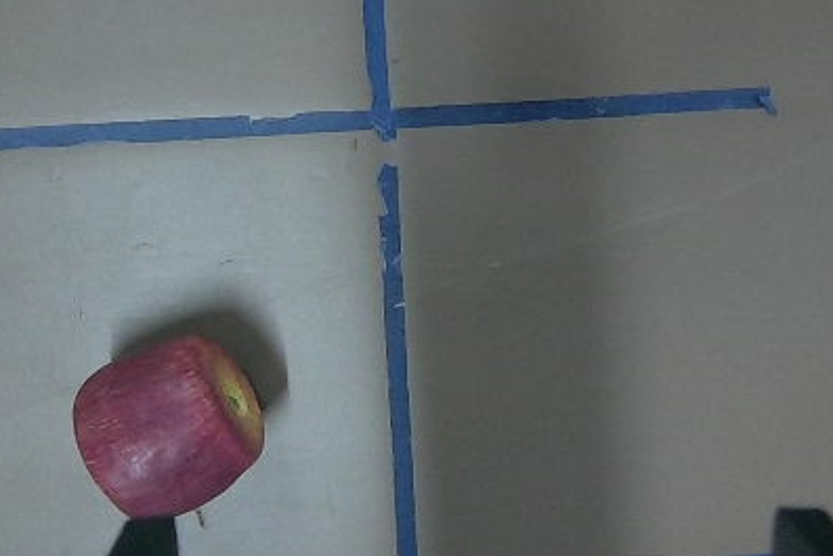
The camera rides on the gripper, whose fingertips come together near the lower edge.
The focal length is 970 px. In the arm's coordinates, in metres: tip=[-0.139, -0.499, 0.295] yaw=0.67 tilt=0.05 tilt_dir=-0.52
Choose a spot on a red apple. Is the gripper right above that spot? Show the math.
Red apple: pixel (168, 424)
Where the gripper would land: (409, 210)
Gap right in the image ≈ -0.107 m
Gap up in the image ≈ -0.085 m
Image right, in the arm's axes = (cos(yaw), sin(yaw)) = (cos(0.67), sin(0.67)) = (0.784, 0.621)
Image up, in the arm's axes = (-sin(yaw), cos(yaw)) = (-0.621, 0.784)
Move = gap right · image right + gap up · image up = -0.107 · (0.784, 0.621) + (-0.085) · (-0.621, 0.784) = (-0.031, -0.133) m
New position = tip + move = (-0.139, -0.499) + (-0.031, -0.133) = (-0.170, -0.632) m
Distance to move = √((-0.031)² + (-0.133)²) = 0.137 m
Lined up (within 0.02 m)? 0.137 ≥ 0.02, so no
